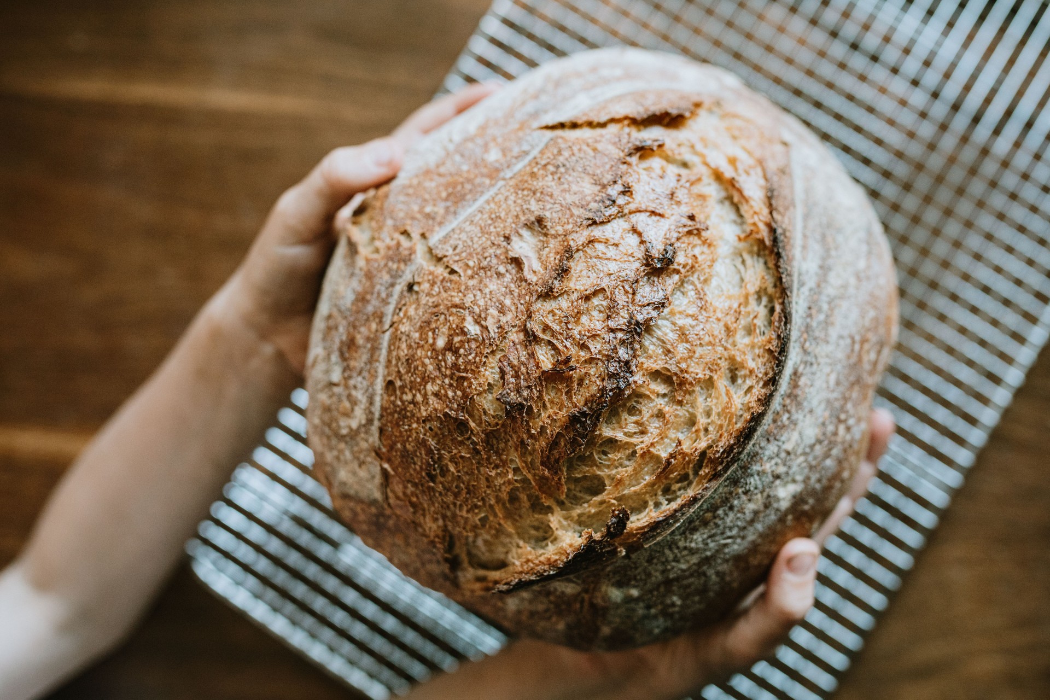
more distant: the loaf of bread at (602,350) or the surface at (850,401):
the surface at (850,401)
Distance (the loaf of bread at (602,350), the surface at (680,551)):
9.6 centimetres
the surface at (680,551) z-depth:
38.5 centimetres
distance from the surface at (850,401) to the surface at (704,460):
8.6 centimetres
the surface at (484,328) z-depth:
35.9 centimetres
